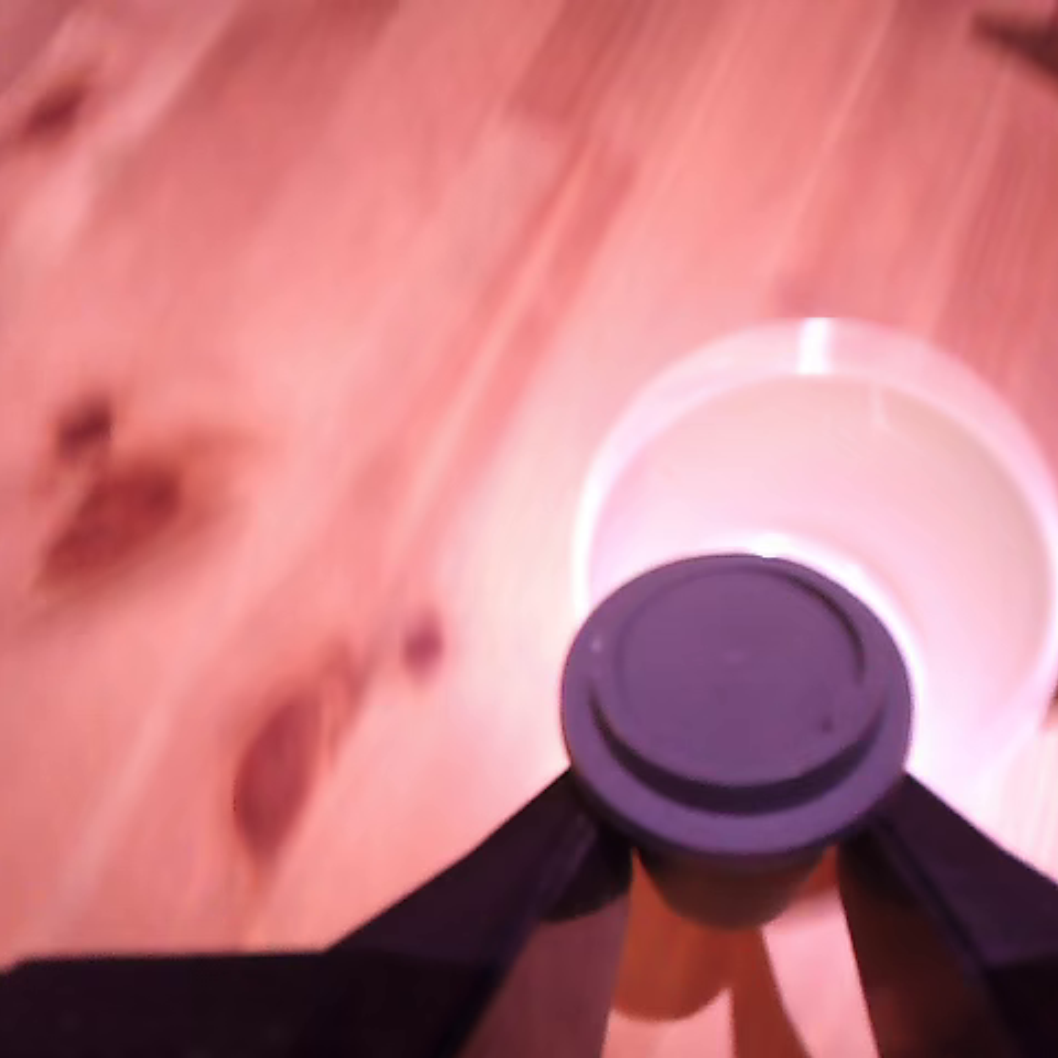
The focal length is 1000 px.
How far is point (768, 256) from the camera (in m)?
0.280
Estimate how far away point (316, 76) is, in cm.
30.4
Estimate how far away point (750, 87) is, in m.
0.301
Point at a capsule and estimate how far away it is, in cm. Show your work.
Location: (737, 710)
Edge pixels: (599, 605), (852, 832)
Apparent size = √((852 - 599)² + (832 - 605)²) = 340 px
Physical size ≈ 3.0 cm
Depth = focal length × physical size / apparent size = 1000 × 3.0 / 340 = 8.8 cm
